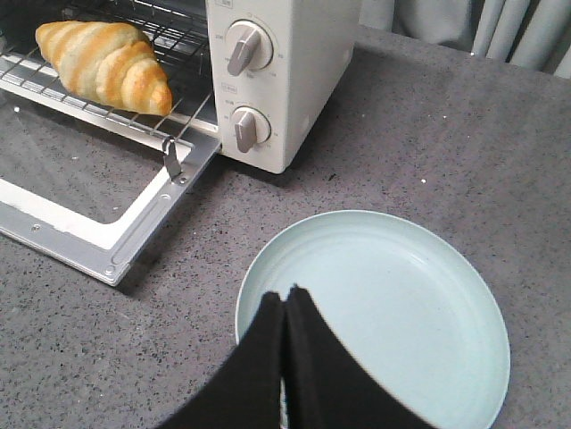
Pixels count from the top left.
Which would the camera see as farther away: the pale green plate seen at (x=419, y=296) or the point at (x=274, y=391)? the pale green plate seen at (x=419, y=296)
Camera-wise, the point at (x=231, y=46) or the point at (x=506, y=287), which is closer? the point at (x=231, y=46)
Depth to the point at (x=456, y=273), please. A rough figure will do. 0.36 metres
